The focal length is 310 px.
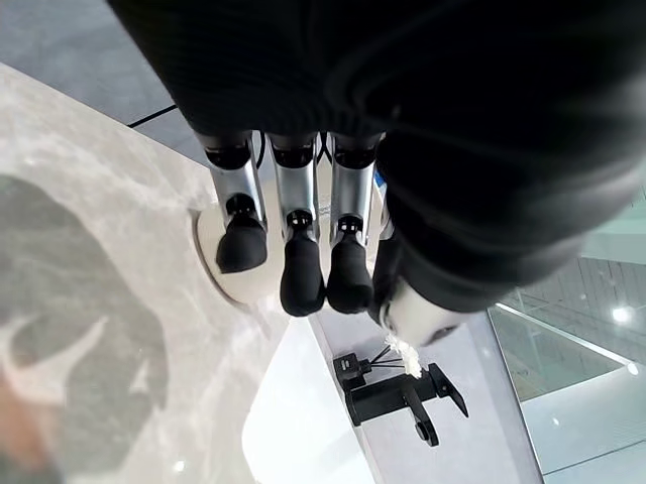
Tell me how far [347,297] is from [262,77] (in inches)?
2.98

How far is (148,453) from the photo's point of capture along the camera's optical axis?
0.137m

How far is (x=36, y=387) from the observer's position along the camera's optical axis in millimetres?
117

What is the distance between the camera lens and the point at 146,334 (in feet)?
0.510

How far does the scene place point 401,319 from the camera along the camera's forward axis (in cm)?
10.4

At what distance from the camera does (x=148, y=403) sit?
0.145m

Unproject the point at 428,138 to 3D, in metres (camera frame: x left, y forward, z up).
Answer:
(-0.019, 0.061, 0.024)

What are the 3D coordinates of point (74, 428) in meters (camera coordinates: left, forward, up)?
(0.100, 0.122, -0.065)

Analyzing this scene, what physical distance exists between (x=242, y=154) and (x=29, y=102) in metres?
0.102

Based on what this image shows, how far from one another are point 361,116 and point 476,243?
0.038 m

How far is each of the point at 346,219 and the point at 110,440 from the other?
13.6cm

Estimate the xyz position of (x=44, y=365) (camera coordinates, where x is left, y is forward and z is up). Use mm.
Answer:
(110, 121, -41)

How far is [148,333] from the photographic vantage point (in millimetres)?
157

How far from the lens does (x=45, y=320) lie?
0.410ft

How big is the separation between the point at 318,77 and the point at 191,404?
0.538ft

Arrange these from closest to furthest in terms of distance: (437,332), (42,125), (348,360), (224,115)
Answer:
(224,115) → (437,332) → (42,125) → (348,360)

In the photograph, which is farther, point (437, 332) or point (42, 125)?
point (42, 125)

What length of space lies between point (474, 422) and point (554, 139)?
2.529ft

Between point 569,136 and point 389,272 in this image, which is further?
point 389,272

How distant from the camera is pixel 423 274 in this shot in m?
0.077

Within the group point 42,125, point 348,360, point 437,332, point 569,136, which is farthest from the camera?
point 348,360

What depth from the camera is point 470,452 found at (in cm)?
68.3

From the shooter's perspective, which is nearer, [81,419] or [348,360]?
[81,419]
